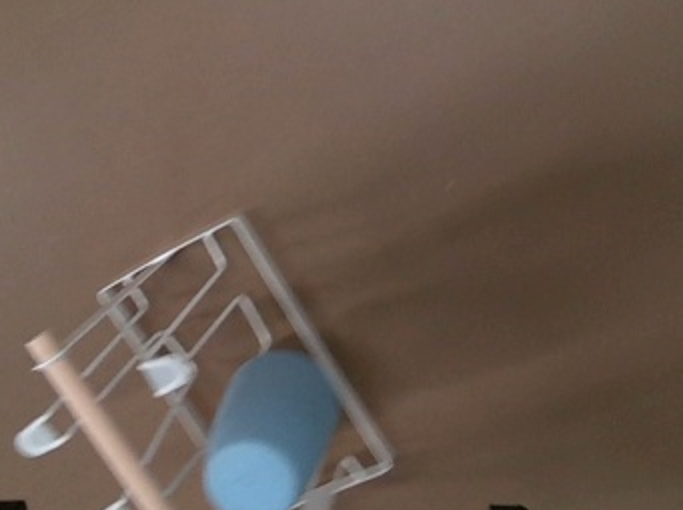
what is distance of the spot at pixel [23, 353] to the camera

approximately 0.631 m

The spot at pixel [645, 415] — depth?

approximately 0.549 m

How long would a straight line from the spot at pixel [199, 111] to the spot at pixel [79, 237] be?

approximately 0.144 m

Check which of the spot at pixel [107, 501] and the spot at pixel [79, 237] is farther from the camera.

the spot at pixel [107, 501]

